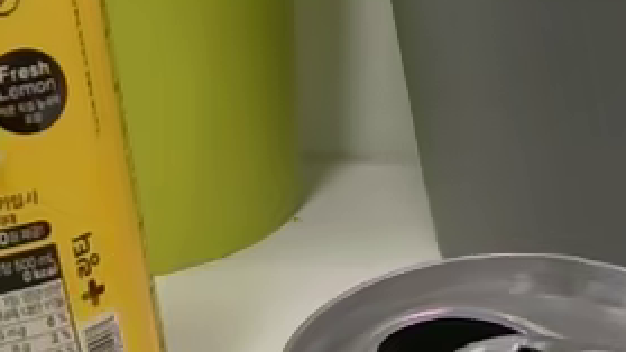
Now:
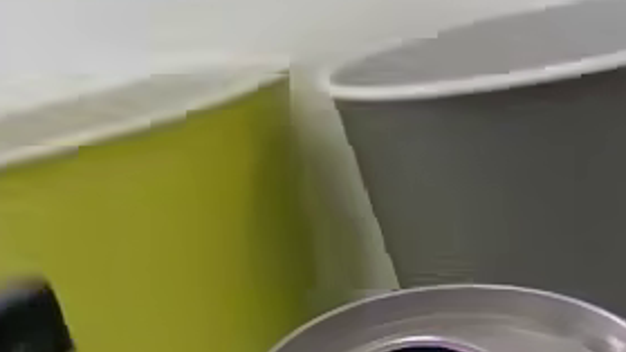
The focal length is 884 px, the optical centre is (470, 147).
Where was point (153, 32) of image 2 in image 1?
out of view
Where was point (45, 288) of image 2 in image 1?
out of view
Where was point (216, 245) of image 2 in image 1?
out of view
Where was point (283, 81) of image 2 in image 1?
out of view
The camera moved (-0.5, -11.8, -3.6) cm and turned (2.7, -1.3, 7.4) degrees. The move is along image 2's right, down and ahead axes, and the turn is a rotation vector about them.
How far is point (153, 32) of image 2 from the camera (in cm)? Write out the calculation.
In image 1: out of view, so can't triangulate
Depth ~ 51.7 cm
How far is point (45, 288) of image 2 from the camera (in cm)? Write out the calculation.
In image 1: out of view, so can't triangulate
Depth ~ 24.6 cm
